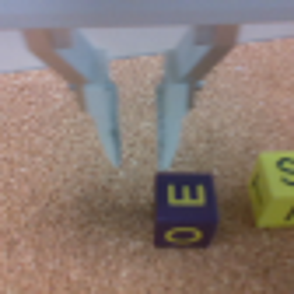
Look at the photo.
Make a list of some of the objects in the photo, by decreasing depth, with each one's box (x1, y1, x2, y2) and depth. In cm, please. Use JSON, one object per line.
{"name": "yellow letter cube", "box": [248, 150, 294, 228], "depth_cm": 22.0}
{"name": "purple letter cube", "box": [154, 172, 217, 248], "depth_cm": 21.0}

